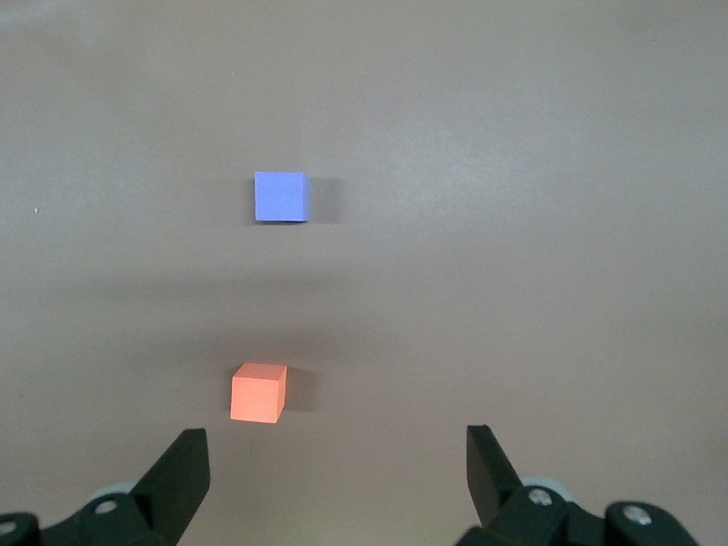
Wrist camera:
Work out how far pixel x=584, y=503 is from the camera's viewpoint. Answer in a sentence.
=> The camera's distance to pixel x=584, y=503 comes out to 65.8 centimetres.
Does the photo show a purple block? Return a boolean.
=> true
what is distance between pixel x=683, y=295 and pixel x=358, y=41
Answer in a sentence.
=> The distance from pixel x=683, y=295 to pixel x=358, y=41 is 56.5 centimetres.
Give a pixel on an orange block, and its distance along the optical axis in cm. (Use absent if it's out of view.)
=> x=258, y=393, 57.4 centimetres
